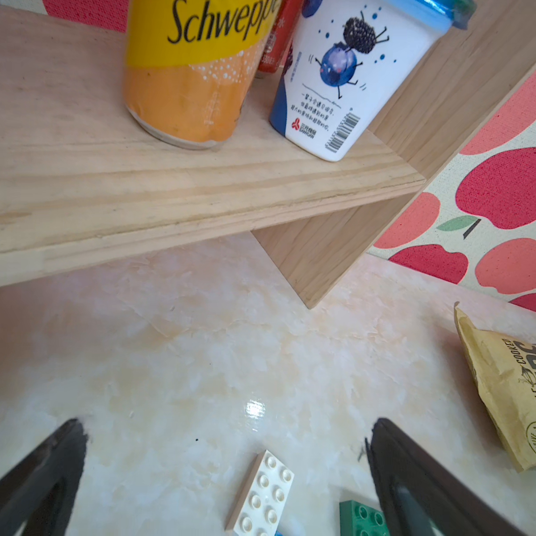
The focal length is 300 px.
Distance from the fingertips to the orange can at column 195, row 41: 5 inches.
